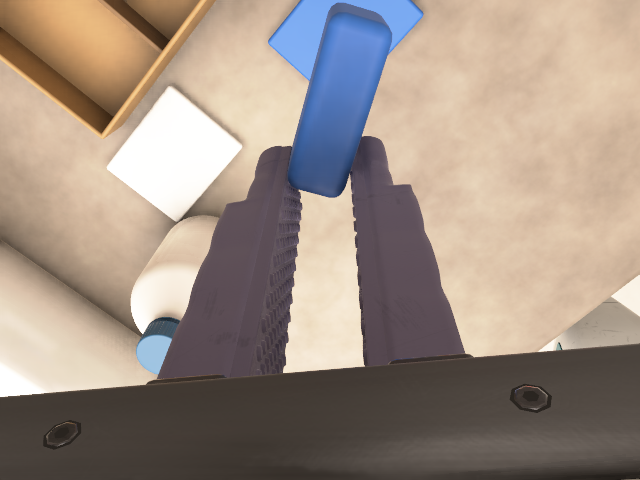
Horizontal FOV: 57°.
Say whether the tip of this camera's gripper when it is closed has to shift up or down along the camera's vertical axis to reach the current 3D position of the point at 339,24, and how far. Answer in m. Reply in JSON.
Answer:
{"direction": "up", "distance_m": 0.033}

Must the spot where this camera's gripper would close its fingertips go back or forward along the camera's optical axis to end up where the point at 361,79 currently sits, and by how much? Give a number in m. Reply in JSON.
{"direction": "back", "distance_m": 0.047}

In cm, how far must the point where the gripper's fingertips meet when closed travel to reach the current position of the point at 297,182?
3.5

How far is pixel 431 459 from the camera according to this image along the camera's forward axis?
65 mm

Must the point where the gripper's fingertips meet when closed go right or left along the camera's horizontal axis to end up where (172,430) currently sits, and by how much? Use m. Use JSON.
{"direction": "left", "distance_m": 0.020}

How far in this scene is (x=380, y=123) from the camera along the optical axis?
506 mm

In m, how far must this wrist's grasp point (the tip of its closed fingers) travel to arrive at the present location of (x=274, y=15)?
0.311

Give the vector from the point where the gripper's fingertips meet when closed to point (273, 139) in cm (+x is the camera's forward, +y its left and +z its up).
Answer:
(30.9, 4.2, 6.5)

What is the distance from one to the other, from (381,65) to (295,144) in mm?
33

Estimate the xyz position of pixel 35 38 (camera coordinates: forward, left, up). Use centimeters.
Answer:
(48.5, 23.3, 16.5)

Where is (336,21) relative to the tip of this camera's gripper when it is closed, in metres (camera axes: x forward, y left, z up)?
(-0.053, -0.003, 0.034)

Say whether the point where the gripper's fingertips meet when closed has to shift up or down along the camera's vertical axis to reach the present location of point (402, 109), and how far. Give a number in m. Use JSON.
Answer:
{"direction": "up", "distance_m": 0.087}

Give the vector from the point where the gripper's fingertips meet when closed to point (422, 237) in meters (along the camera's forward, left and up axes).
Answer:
(-0.075, -0.021, -0.023)

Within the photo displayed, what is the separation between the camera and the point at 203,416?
0.246ft

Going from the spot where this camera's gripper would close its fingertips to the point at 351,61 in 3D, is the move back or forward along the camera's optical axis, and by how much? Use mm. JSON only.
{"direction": "back", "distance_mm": 49}

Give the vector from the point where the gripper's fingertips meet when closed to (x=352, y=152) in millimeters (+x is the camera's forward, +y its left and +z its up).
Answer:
(-37, -8, 2)

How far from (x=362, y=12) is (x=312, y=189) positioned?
5.2 centimetres

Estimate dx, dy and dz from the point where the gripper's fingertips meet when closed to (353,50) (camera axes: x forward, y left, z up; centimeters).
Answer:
(-5.1, -0.7, 2.7)

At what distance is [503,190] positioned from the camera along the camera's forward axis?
0.526 metres

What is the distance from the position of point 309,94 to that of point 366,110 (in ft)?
0.054
